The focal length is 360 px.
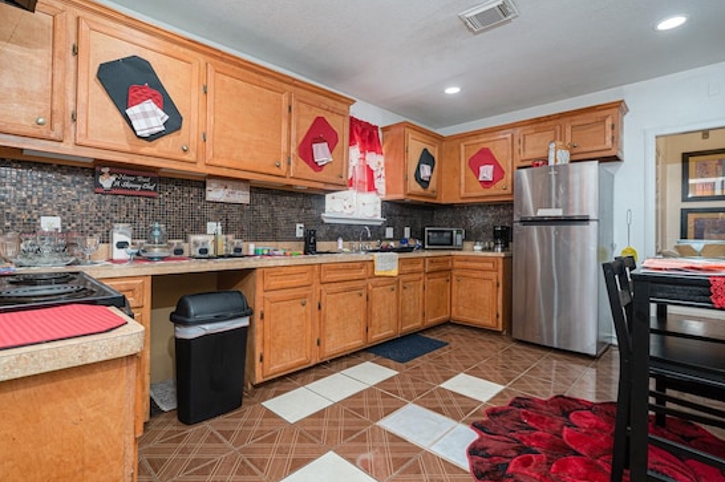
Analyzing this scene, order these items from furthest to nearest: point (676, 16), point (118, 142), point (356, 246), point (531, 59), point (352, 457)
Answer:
point (356, 246) > point (531, 59) > point (676, 16) > point (118, 142) > point (352, 457)

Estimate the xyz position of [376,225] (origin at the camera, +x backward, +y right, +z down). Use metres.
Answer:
(-4.25, 0.16, -0.19)

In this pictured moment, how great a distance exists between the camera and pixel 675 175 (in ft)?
15.4

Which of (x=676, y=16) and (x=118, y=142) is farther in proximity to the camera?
(x=676, y=16)

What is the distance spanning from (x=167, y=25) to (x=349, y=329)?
8.95ft

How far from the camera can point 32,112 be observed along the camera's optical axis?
1.81 m

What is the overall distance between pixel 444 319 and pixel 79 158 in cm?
359

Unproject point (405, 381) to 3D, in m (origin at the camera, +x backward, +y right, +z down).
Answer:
(-2.64, 0.31, 1.03)

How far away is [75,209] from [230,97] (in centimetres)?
122

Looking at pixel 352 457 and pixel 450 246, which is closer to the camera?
pixel 352 457

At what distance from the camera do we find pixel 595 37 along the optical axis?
2.74 meters

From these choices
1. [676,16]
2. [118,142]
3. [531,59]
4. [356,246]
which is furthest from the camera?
[356,246]

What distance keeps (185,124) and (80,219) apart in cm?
87

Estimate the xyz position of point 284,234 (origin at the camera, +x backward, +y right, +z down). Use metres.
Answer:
(-3.30, -0.71, -0.06)

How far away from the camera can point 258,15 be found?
2.48 meters

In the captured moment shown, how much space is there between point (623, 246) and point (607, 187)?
25.2 inches

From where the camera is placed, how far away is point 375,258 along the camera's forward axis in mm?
3268

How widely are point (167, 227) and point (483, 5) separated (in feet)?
8.62

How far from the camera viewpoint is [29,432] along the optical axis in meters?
0.59

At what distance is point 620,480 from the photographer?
1.46 m

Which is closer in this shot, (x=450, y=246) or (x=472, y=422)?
(x=472, y=422)

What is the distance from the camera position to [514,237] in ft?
12.3

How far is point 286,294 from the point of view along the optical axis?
2.59 metres
